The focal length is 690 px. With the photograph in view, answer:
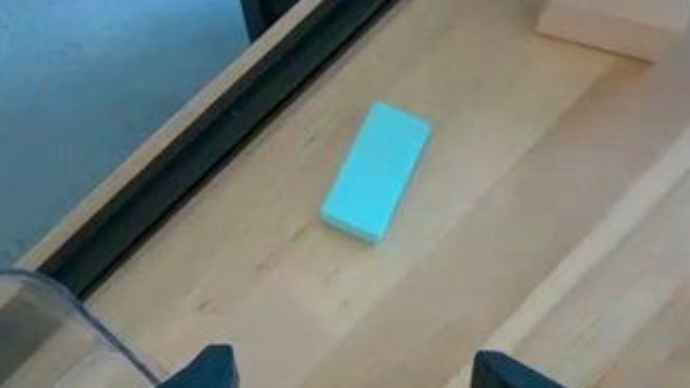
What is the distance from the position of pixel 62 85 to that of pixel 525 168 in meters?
1.069

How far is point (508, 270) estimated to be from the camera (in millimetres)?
323

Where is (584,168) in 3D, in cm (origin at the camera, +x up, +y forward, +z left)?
(1.1, 34.1, -11.4)

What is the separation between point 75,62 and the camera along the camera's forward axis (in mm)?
1229

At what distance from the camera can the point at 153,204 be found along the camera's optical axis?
0.323 meters

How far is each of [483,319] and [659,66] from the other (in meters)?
0.158

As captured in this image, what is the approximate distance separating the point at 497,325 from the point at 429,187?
7.2cm

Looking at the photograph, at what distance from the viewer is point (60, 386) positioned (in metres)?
0.301

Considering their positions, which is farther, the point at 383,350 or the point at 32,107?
the point at 32,107

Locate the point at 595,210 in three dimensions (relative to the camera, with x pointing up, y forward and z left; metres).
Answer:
(-0.009, 0.334, -0.117)

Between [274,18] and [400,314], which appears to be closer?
[400,314]

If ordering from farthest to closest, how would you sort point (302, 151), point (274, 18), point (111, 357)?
point (274, 18), point (302, 151), point (111, 357)

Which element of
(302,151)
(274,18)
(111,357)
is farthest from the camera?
(274,18)

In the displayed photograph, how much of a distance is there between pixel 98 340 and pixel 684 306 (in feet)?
0.882

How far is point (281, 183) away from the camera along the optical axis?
0.335 metres

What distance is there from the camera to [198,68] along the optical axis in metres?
1.225

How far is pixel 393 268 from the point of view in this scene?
32.3 cm

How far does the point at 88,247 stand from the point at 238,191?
0.249ft

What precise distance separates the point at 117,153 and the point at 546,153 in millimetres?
957

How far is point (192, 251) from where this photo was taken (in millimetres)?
323

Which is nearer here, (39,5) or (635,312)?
(635,312)

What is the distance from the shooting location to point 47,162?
45.71 inches

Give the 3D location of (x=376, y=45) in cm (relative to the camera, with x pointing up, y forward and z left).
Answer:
(7.5, 36.0, -1.5)
